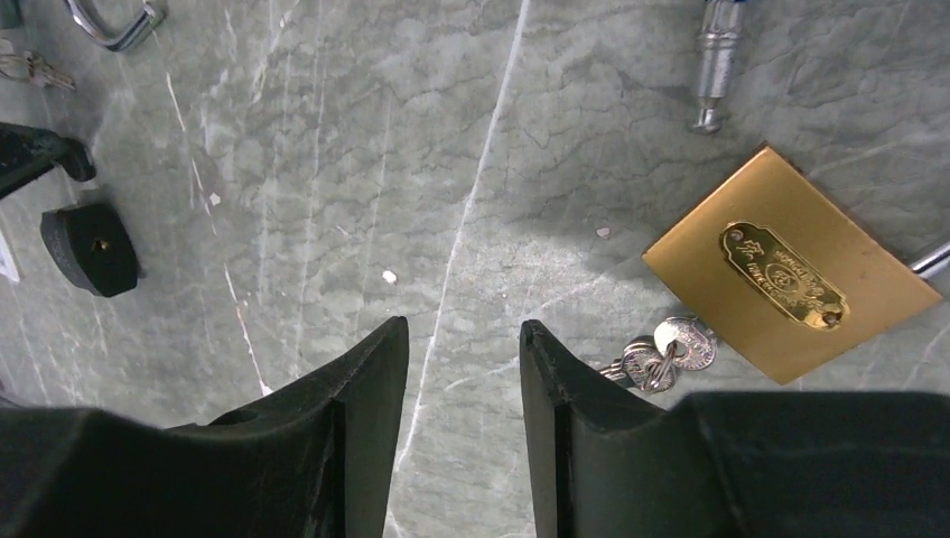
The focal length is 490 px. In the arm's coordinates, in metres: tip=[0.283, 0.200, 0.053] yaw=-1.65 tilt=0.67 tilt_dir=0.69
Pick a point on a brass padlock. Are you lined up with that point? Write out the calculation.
Brass padlock: pixel (783, 275)
Going straight down, the gripper lands at: (523, 277)
Offset right in the picture: about 0.081 m
Offset up in the picture: about 0.024 m
Picture right, in the arm's axes = (cos(yaw), sin(yaw)) = (cos(-1.65), sin(-1.65)) = (-0.079, -0.997)
Picture up, in the arm's axes = (-sin(yaw), cos(yaw)) = (0.997, -0.079)
Move = offset right * picture right + offset up * picture up = 0.081 * (-0.079, -0.997) + 0.024 * (0.997, -0.079) = (0.018, -0.083) m
New position = tip + move = (0.283, 0.200) + (0.018, -0.083) = (0.301, 0.117) m
Distance to move = sqrt(0.018^2 + (-0.083)^2) = 0.085 m
Lined up (within 0.02 m)? 0.085 >= 0.02, so no
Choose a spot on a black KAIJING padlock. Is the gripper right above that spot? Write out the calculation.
Black KAIJING padlock: pixel (84, 234)
Going straight down, the gripper lands at: (523, 277)
Offset right in the picture: about -0.271 m
Offset up in the picture: about -0.020 m, ignoring height (the point only appears above the landing spot because of the viewpoint)
Picture right, in the arm's axes = (cos(yaw), sin(yaw)) = (cos(-1.65), sin(-1.65)) = (-0.079, -0.997)
Picture up, in the arm's axes = (-sin(yaw), cos(yaw)) = (0.997, -0.079)
Move = offset right * picture right + offset up * picture up = -0.271 * (-0.079, -0.997) + (-0.020) * (0.997, -0.079) = (0.001, 0.272) m
New position = tip + move = (0.283, 0.200) + (0.001, 0.272) = (0.284, 0.472) m
Distance to move = sqrt(0.001^2 + 0.272^2) = 0.272 m
Lined up (within 0.02 m)? 0.272 >= 0.02, so no
